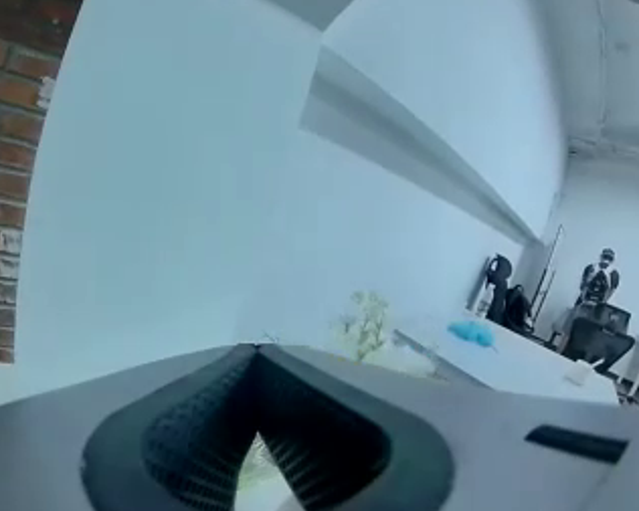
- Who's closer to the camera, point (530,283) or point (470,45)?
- point (470,45)
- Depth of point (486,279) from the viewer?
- ~255cm
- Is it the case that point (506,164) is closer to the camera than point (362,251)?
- nope
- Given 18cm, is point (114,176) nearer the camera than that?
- nope
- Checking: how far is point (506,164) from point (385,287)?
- ~103cm
